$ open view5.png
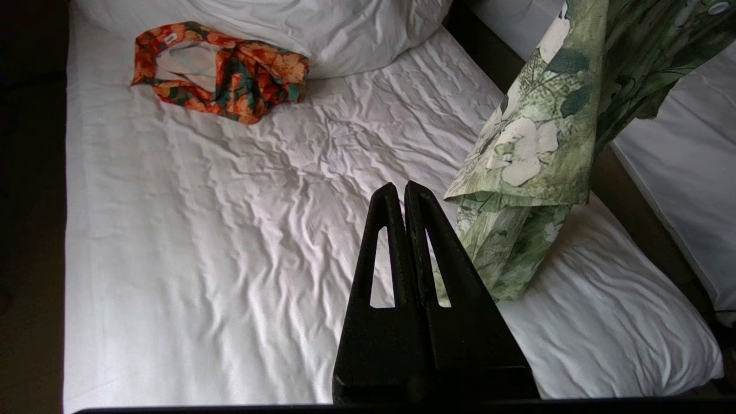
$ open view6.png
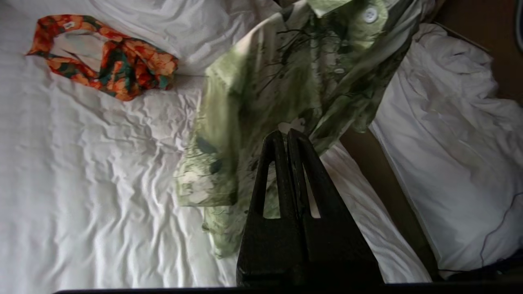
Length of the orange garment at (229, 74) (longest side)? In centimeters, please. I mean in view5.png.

45.9

